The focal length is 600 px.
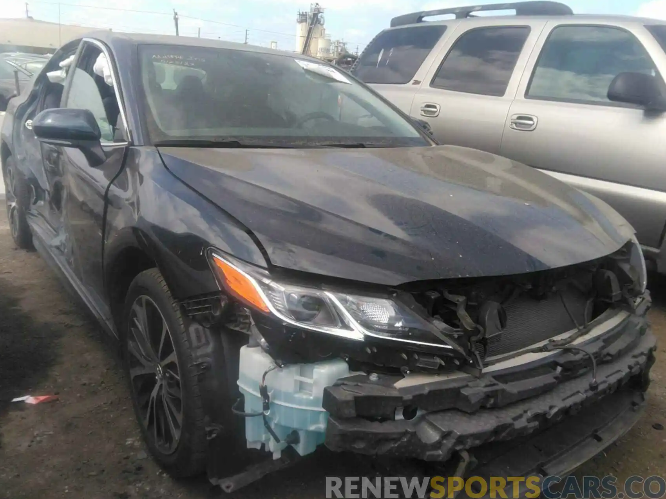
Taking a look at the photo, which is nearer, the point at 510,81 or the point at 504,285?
the point at 504,285

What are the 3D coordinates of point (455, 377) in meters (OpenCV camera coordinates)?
(0.35, 0.37, 1.73)

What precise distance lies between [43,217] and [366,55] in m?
3.53

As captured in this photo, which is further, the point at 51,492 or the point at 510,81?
the point at 510,81

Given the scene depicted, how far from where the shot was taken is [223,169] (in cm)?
221

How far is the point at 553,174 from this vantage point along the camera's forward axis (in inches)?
167

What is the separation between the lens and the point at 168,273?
6.73 feet

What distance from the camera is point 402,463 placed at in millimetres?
1708

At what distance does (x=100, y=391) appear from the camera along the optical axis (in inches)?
116

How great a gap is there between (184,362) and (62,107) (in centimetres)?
224

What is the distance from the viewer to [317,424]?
1.70 m

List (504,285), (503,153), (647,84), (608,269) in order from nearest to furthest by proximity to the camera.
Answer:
(504,285) < (608,269) < (647,84) < (503,153)

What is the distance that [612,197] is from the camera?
3.88 m

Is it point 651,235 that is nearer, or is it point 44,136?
point 44,136

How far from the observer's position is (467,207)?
217 cm

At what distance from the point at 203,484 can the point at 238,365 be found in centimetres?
69

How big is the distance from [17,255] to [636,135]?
470 centimetres

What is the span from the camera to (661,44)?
3.94 meters

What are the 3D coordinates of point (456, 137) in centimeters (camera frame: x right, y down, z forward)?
(101, -91, 487)

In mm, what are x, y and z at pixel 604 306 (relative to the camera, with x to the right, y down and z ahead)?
(1038, 217, 2291)

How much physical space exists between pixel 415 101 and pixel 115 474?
3.94 metres

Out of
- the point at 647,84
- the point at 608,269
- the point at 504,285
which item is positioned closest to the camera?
the point at 504,285

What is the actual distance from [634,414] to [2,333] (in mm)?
3324
